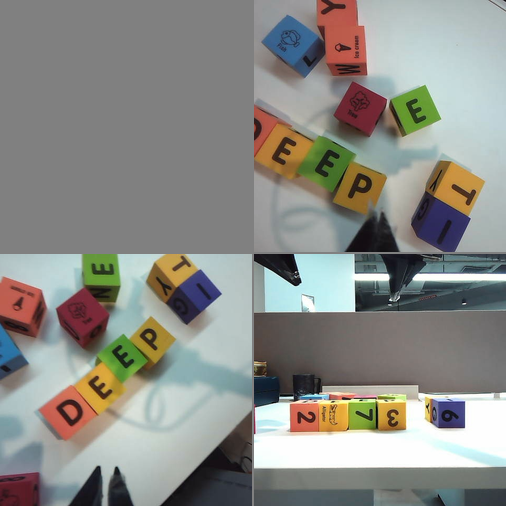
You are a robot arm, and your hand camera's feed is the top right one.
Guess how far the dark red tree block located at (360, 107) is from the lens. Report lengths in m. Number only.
0.301
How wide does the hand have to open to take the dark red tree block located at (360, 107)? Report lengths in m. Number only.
0.052
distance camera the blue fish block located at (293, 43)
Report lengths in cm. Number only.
30.1
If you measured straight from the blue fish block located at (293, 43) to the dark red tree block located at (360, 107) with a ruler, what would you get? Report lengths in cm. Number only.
11.7
